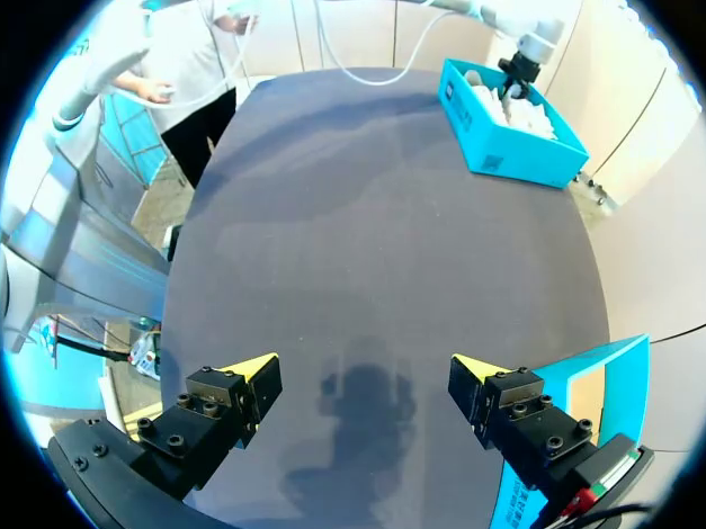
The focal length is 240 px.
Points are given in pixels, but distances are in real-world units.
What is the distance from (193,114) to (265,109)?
0.341 metres

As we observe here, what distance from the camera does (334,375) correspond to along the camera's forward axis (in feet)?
1.043

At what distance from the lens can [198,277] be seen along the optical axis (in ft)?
1.276

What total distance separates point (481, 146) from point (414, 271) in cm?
29.0

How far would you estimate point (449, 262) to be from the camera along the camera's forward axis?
0.369m

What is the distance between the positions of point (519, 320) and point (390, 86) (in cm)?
73.7

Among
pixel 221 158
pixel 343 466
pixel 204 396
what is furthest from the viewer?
pixel 221 158

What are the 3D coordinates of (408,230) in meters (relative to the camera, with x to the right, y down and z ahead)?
(0.094, -0.059, 0.395)

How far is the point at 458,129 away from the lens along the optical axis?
46.2 cm

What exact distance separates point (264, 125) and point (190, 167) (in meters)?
0.463

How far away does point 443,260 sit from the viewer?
371 mm

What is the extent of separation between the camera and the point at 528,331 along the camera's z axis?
0.314 m

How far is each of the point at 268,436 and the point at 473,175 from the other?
626 millimetres

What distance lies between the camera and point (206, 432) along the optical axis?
47 millimetres

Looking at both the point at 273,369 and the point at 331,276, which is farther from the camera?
the point at 331,276

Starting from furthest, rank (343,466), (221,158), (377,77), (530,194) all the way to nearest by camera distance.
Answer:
(377,77) → (221,158) → (530,194) → (343,466)

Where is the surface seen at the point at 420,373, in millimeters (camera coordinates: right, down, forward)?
(97, 158, 310)

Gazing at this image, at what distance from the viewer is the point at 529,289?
340mm

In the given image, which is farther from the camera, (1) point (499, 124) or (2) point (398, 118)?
(2) point (398, 118)

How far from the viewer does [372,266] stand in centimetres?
37.5

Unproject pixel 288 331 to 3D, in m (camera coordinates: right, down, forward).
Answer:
(-0.099, 0.102, 0.345)

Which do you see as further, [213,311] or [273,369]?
[213,311]

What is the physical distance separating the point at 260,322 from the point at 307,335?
0.082 m
